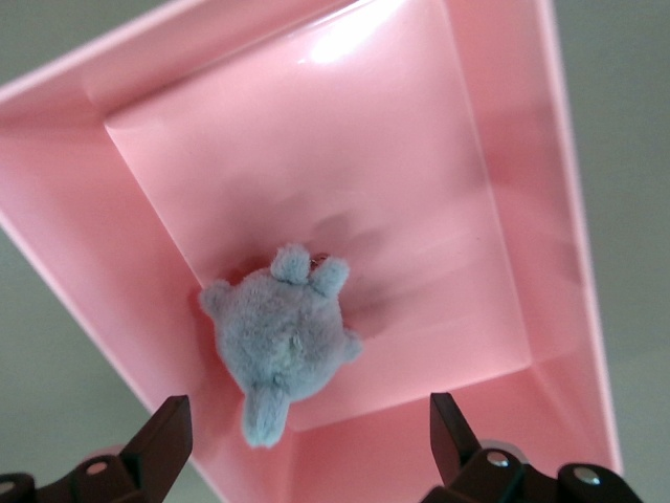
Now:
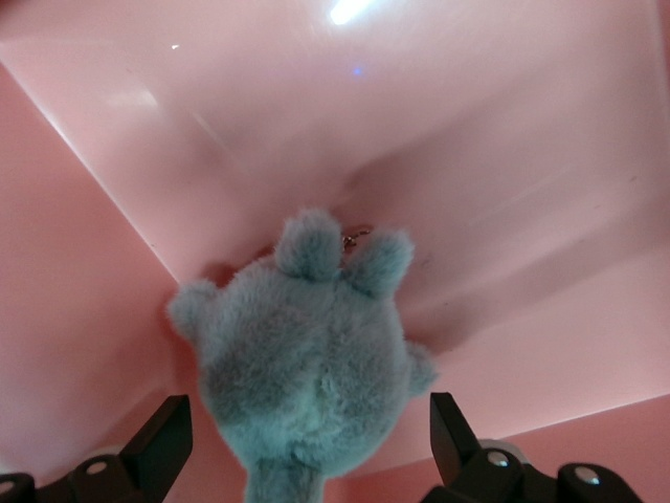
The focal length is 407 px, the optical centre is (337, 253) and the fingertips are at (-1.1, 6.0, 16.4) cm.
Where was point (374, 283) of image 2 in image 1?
[326, 288]
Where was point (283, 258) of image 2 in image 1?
[275, 270]
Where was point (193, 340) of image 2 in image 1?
[216, 315]
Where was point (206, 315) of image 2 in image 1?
[226, 300]
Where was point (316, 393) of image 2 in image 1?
[290, 345]
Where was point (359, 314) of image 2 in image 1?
[316, 305]
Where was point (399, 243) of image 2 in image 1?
[341, 266]
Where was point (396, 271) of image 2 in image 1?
[338, 282]
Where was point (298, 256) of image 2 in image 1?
[285, 269]
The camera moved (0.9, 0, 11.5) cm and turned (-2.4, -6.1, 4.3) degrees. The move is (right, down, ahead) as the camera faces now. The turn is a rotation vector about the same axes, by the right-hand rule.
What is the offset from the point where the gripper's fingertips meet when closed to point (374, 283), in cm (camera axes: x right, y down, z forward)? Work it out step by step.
In image 1: (326, 288)
Lens distortion: small, but the parallax is too slight for a reliable depth
Estimated depth ≈ 15.0 cm
Right of the camera = (x - centre x) · depth / focal length = (374 - 337) · 15.0 / 407 = 1.4 cm
Down from the camera = (y - centre y) · depth / focal length = (283 - 253) · 15.0 / 407 = 1.1 cm
From the fingertips = (right, down, depth) - fingertips = (1.4, 1.1, 15.0) - (-1.1, 6.0, 16.4) = (2.5, -4.9, -1.4) cm
Between the fingers? no
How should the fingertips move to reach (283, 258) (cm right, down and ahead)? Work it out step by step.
In image 1: (275, 270)
Lens distortion: small
Corrected for the turn = (275, 270) rotated by (2.4, 6.1, -4.3) degrees = (320, 256)
Shift in x = 320 - 283 = 37 px
Pixels from centre = 320 - 337 = -17 px
Depth = (focal length · move right - pixels from centre · move ahead) / shift = (407 · 0.9 - (-17) · 11.5) / 37 = (366.3 - (-195.5)) / 37 = 561.8 / 37 = 15.2 cm
Right of the camera = (x - centre x) · depth / focal length = (283 - 337) · 15.2 / 407 = -2.0 cm
Down from the camera = (y - centre y) · depth / focal length = (258 - 253) · 15.2 / 407 = 0.2 cm
From the fingertips = (right, down, depth) - fingertips = (-2.0, 0.2, 15.2) - (-1.1, 6.0, 16.4) = (-0.9, -5.8, -1.2) cm
Between the fingers? no
